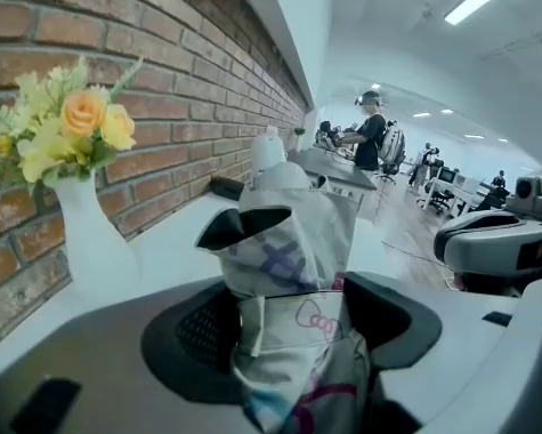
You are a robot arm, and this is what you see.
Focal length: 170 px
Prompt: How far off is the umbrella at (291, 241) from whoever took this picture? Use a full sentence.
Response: The umbrella at (291, 241) has a depth from the camera of 62 mm.

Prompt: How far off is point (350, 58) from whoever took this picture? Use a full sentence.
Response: Point (350, 58) has a depth from the camera of 1832 mm.

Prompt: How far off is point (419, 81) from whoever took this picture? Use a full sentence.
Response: Point (419, 81) has a depth from the camera of 1626 mm.

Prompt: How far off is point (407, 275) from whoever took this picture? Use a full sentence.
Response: Point (407, 275) has a depth from the camera of 1404 mm.

